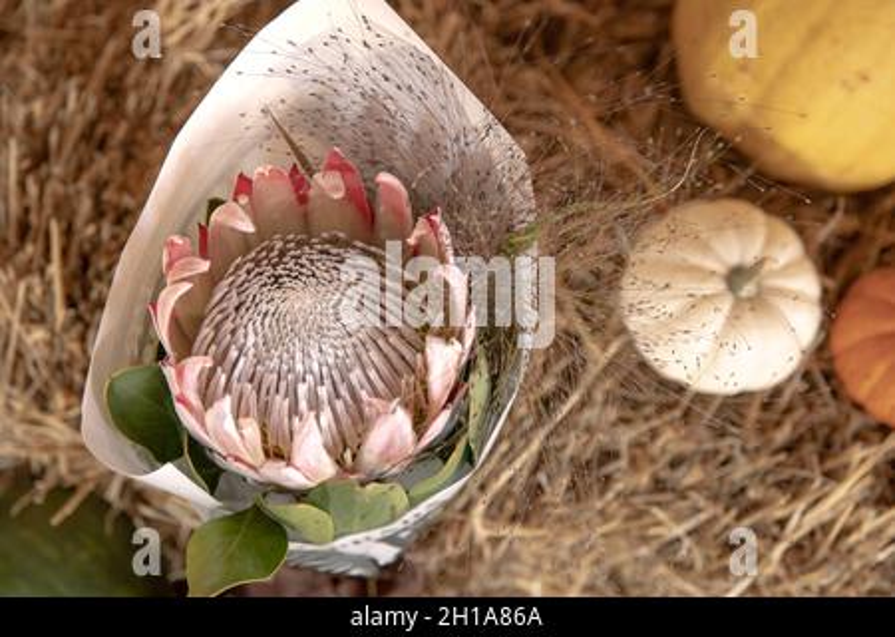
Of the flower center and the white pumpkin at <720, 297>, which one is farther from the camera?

the white pumpkin

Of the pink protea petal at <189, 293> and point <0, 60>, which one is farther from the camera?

point <0, 60>

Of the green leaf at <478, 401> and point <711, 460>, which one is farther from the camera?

point <711, 460>

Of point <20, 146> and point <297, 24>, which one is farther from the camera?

point <20, 146>

